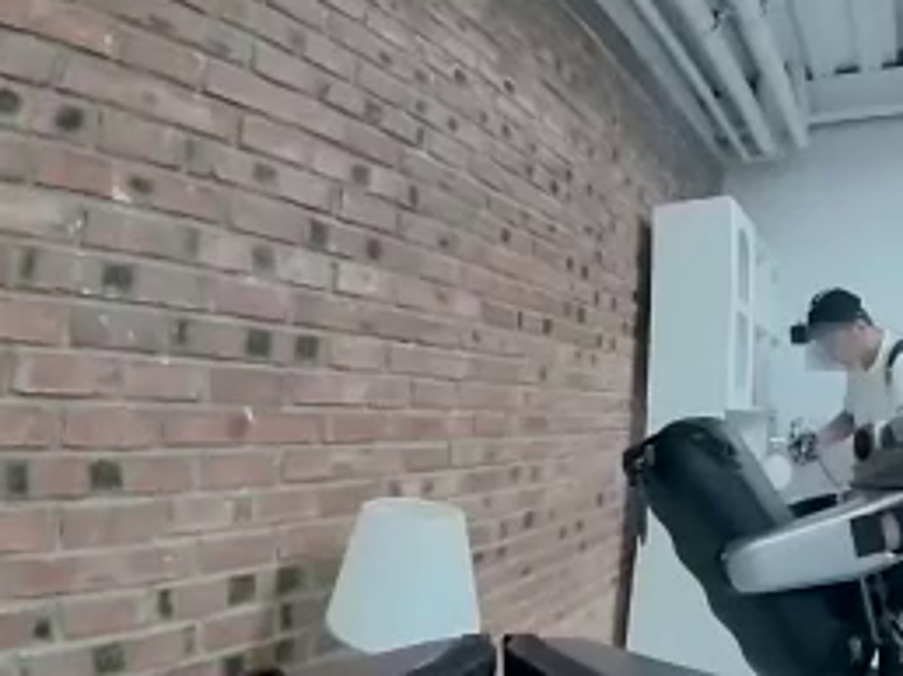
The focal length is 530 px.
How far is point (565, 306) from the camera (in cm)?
136.3
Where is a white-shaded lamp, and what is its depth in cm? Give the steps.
Location: (407, 569)
Edge pixels: (341, 574), (470, 574)
Span in pixels = 470 - 341 = 129 px
Actual span: about 17.5 cm
Distance = focal length * actual span / span in pixels = 530 * 17.5 / 129 = 71.9 cm
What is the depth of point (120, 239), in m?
0.563
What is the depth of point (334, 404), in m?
0.819
